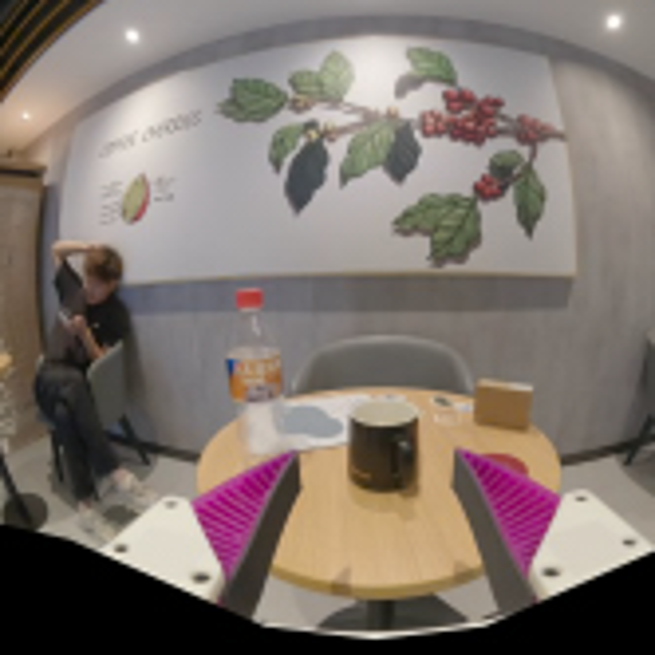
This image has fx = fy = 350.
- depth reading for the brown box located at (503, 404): 52 centimeters
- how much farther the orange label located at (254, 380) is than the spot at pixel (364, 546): 8 centimeters
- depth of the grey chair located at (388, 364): 135 centimeters
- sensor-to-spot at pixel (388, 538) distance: 30 centimeters
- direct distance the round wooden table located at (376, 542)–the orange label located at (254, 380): 22 centimeters
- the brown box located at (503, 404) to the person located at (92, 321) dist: 188 centimeters
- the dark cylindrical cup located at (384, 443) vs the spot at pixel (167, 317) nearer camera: the dark cylindrical cup located at (384, 443)
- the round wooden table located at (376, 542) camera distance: 30 centimeters
